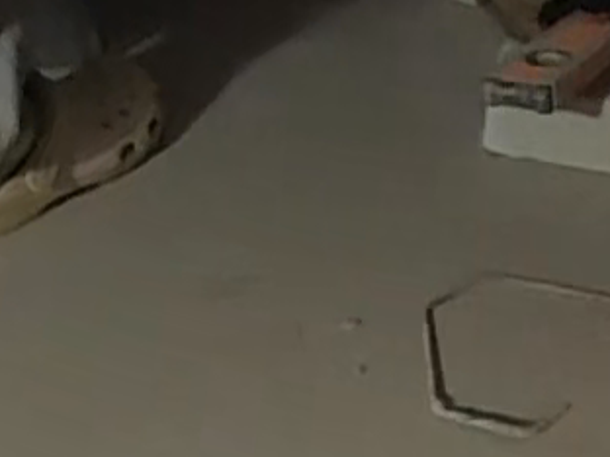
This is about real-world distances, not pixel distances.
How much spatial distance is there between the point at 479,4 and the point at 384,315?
280 millimetres

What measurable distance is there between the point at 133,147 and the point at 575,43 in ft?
1.268

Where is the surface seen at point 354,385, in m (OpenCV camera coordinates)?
(0.035, 0.106, 0.747)

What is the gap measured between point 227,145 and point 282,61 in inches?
4.51

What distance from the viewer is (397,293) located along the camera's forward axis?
87.7 centimetres

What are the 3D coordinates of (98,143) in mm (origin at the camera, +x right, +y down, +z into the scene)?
(-154, -65, 879)

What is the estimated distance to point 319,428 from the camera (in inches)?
30.75

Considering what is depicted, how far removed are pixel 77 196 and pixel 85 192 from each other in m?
0.020

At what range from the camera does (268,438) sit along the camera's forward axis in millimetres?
800

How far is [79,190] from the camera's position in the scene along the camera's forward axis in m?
0.858

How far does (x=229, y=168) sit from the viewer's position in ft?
2.864

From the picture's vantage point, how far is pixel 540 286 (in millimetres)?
791

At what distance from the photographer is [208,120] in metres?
0.847

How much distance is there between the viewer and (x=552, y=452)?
0.701 metres

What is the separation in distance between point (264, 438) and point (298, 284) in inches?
5.44

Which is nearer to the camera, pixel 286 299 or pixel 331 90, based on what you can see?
pixel 286 299

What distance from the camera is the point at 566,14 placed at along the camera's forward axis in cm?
91.0

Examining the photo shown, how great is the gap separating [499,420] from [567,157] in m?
0.279

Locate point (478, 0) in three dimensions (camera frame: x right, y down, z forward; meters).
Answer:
(0.150, -0.199, 0.943)
